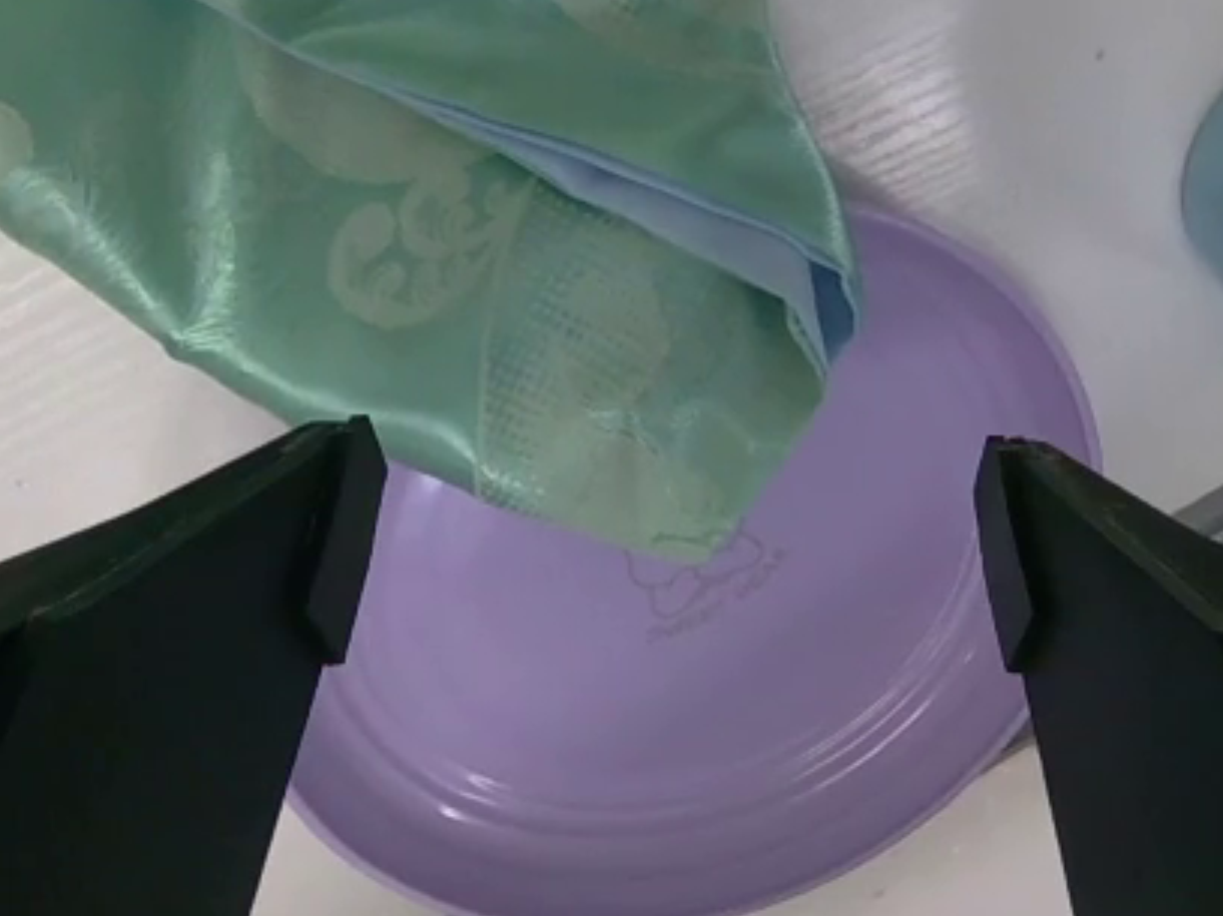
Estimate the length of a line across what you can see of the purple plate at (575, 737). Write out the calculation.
Real size ≈ 19.8 cm
Edges: (323, 835), (1085, 412)
Size in the image = √((1085 − 323)² + (835 − 412)²) = 872 px
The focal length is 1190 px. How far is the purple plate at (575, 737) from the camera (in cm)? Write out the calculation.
Depth = focal length × real size ÷ size in the image = 1190 × 19.8 ÷ 872 = 27.0 cm
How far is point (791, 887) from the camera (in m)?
0.309
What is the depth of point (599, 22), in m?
0.221
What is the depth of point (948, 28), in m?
0.252
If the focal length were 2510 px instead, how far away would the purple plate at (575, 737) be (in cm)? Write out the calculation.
Depth = focal length × real size ÷ size in the image = 2510 × 19.8 ÷ 872 = 57.0 cm
